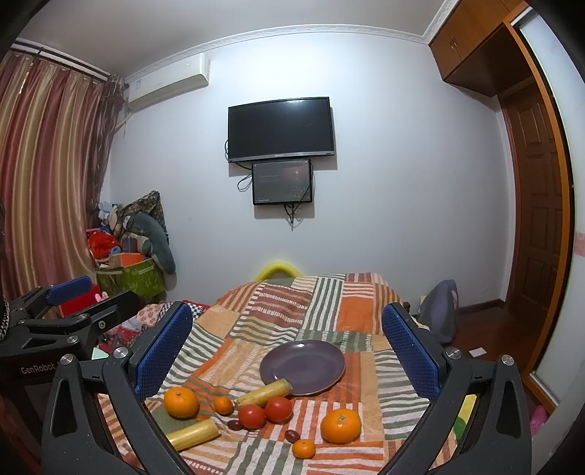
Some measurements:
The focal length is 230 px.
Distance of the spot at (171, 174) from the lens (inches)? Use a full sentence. The depth of the spot at (171, 174) is 63.0 inches.
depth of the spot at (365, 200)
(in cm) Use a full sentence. From where the picture was taken, the spot at (365, 200) is about 145.4 centimeters away.
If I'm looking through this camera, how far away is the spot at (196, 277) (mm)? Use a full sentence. The camera sees the spot at (196, 277) at a depth of 1696 millimeters.
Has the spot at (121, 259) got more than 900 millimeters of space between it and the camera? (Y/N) Y.
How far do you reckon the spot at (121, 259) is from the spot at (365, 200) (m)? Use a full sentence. The spot at (365, 200) lies at a distance from the spot at (121, 259) of about 1.721 meters.
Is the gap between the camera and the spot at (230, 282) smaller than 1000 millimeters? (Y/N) N.
